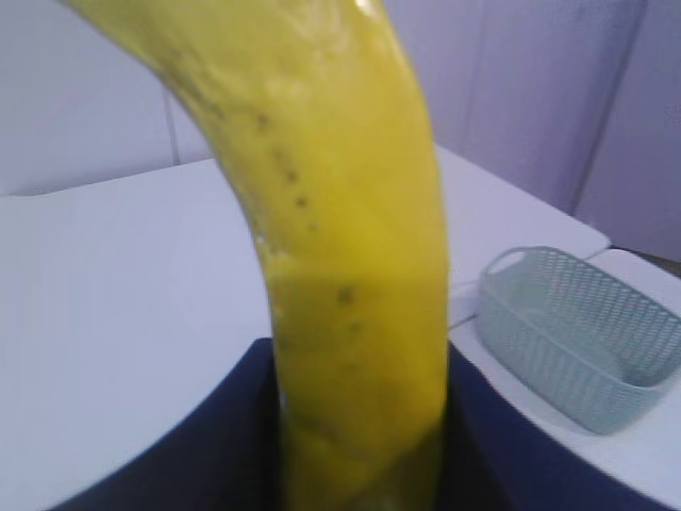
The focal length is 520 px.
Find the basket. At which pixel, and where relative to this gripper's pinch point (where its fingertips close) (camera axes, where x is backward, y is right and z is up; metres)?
(580, 335), offset (-0.539, 0.296, -0.091)

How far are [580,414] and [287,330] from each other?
55.4 centimetres

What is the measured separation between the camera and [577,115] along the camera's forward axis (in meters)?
1.70

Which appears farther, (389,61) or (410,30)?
(410,30)

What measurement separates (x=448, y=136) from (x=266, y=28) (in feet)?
4.52

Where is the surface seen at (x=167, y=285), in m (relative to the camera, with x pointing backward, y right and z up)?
(-0.703, -0.233, -0.064)

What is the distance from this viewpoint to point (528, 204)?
936 mm

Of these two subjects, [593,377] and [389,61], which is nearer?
[389,61]

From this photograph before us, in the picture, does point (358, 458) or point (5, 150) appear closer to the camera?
point (358, 458)

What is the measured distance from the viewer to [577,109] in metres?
1.68

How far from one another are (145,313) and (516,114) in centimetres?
121.7

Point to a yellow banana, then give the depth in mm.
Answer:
(350, 267), 78 mm

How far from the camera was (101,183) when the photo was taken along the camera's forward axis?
2.986 ft

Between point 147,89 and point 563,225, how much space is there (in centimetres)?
74.0

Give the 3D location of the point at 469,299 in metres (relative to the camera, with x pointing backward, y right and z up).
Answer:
(-0.714, 0.174, -0.084)

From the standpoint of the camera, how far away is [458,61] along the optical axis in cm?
127.3

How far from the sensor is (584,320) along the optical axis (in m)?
0.66

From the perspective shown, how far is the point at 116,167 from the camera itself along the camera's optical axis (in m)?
0.94

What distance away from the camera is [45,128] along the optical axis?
0.83 m
